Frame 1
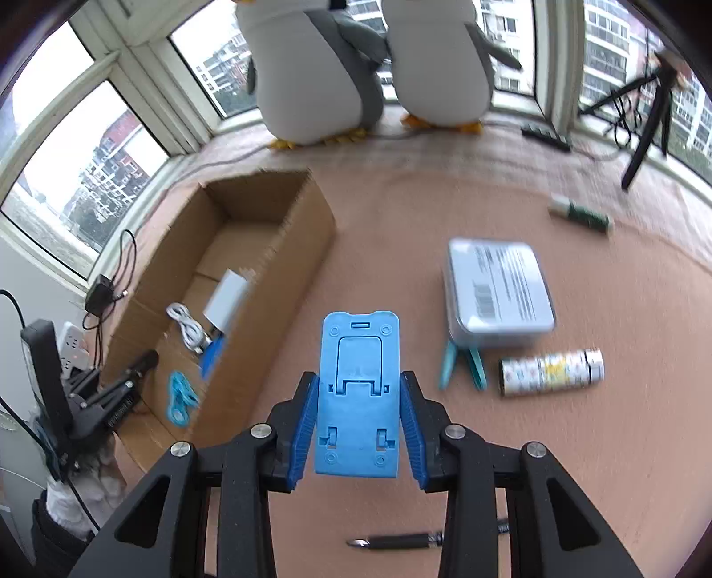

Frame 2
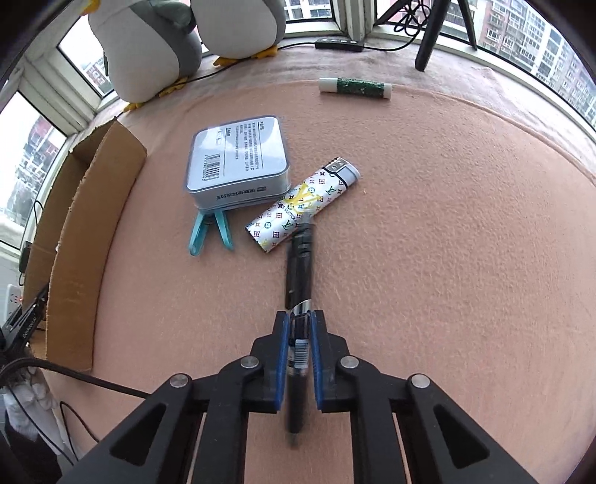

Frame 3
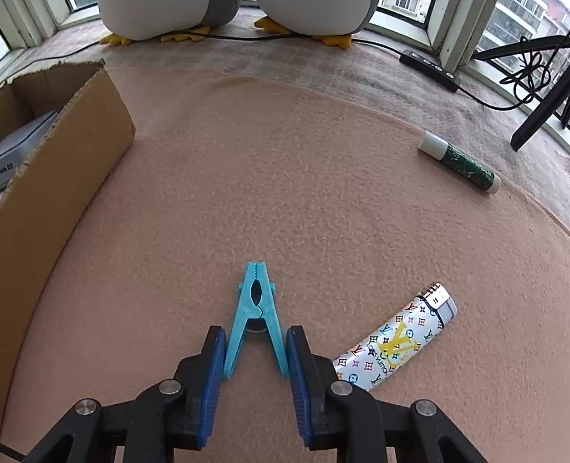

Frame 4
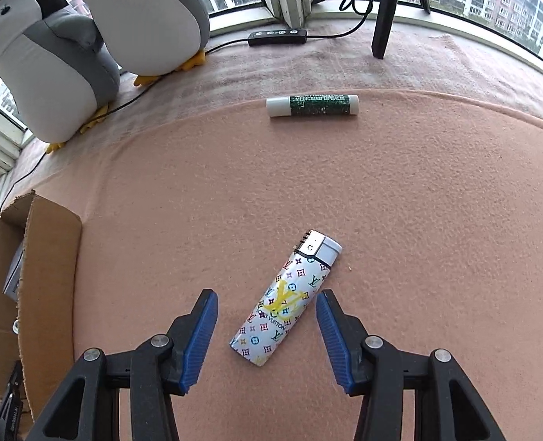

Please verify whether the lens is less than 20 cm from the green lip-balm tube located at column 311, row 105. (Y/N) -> Y
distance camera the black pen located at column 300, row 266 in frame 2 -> approx. 13.0 cm
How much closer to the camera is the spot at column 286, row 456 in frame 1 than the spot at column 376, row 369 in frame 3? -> 4.5 cm
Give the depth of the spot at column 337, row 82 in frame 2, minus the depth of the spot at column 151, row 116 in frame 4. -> -5.1 cm
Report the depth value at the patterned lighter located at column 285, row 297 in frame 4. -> approx. 12.5 cm
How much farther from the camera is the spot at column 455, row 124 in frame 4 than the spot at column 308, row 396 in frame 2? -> 3.5 cm
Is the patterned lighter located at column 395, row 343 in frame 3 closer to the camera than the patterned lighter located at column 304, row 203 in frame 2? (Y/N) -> Y
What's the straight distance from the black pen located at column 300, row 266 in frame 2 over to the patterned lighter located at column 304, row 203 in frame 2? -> approx. 4.1 cm
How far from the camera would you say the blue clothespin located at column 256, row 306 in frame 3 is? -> approx. 12.4 cm
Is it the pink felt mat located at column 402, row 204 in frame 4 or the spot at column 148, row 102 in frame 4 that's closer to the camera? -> the pink felt mat located at column 402, row 204 in frame 4
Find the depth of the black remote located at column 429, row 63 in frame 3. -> approx. 23.7 cm
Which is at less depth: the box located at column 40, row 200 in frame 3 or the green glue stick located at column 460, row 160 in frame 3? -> the box
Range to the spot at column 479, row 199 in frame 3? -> approx. 17.4 cm
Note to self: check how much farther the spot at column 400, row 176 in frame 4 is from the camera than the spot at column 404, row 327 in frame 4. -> approx. 3.2 cm
